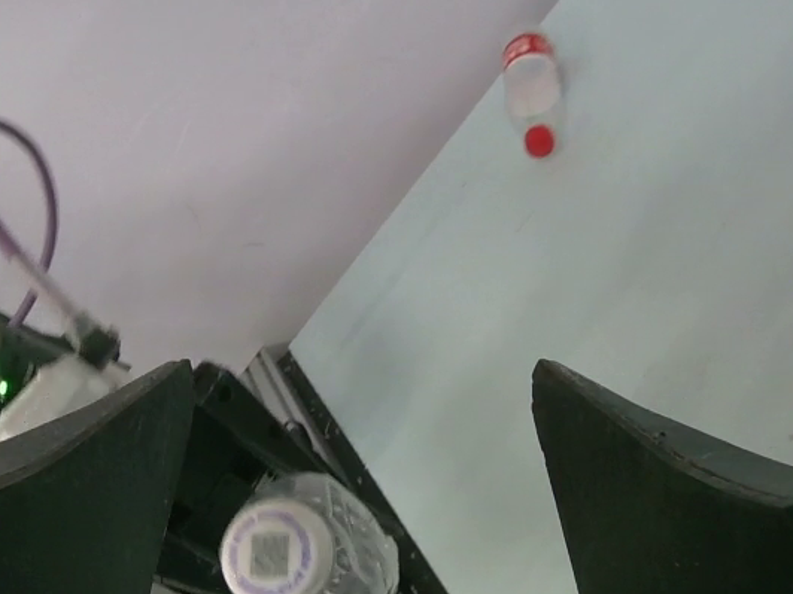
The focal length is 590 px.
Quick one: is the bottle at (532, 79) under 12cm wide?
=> Yep
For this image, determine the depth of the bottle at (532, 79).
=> 68.8cm
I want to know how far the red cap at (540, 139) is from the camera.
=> 62.9cm
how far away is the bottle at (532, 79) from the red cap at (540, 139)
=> 10.6cm
